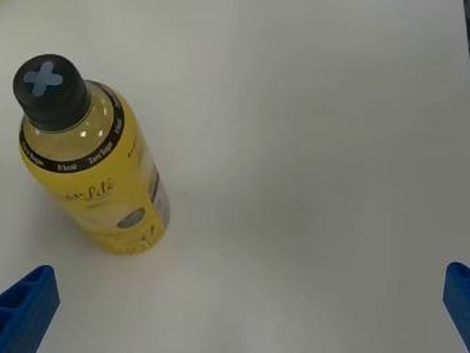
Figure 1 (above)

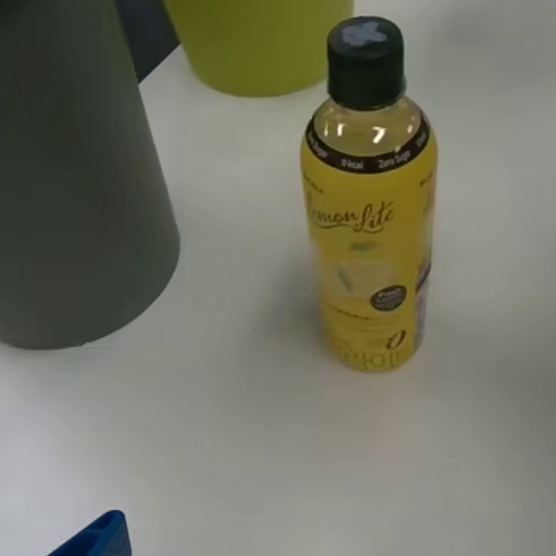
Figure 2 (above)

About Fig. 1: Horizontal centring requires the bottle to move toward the right.
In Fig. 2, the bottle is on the right.
